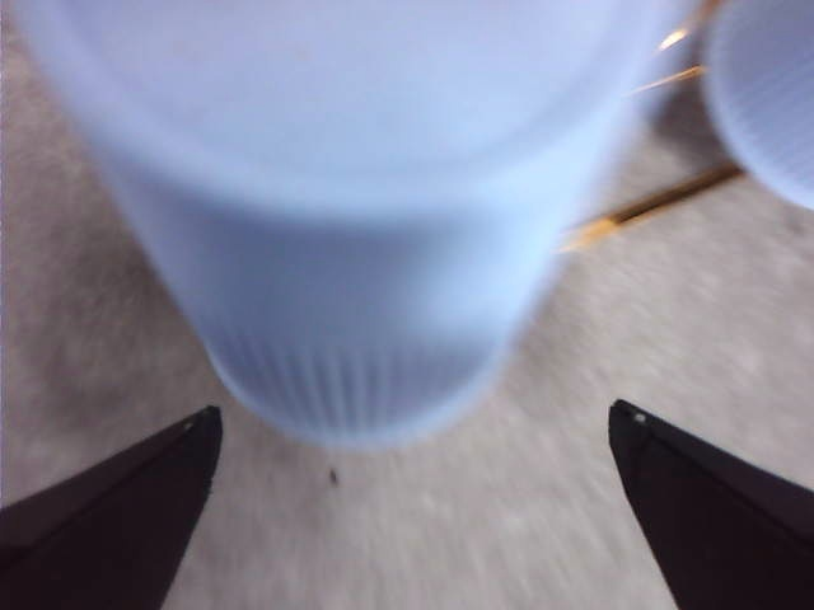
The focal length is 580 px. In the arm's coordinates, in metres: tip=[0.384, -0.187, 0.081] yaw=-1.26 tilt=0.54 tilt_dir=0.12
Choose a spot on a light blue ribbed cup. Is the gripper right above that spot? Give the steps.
Light blue ribbed cup: pixel (349, 183)
Spot straight below the gripper: (408, 420)
Gap right in the picture: about -0.016 m
Gap up in the picture: about 0.051 m
Picture right, in the arm's axes = (cos(yaw), sin(yaw)) = (cos(-1.26), sin(-1.26)) = (0.306, -0.952)
Picture up, in the arm's axes = (-sin(yaw), cos(yaw)) = (0.952, 0.306)
Move = gap right * picture right + gap up * picture up = -0.016 * (0.306, -0.952) + 0.051 * (0.952, 0.306) = (0.044, 0.031) m
Target = tip + move = (0.384, -0.187) + (0.044, 0.031) = (0.428, -0.156) m
Length of the move = sqrt(0.044^2 + 0.031^2) = 0.054 m
Lined up (within 0.02 m)? 0.054 >= 0.02, so no
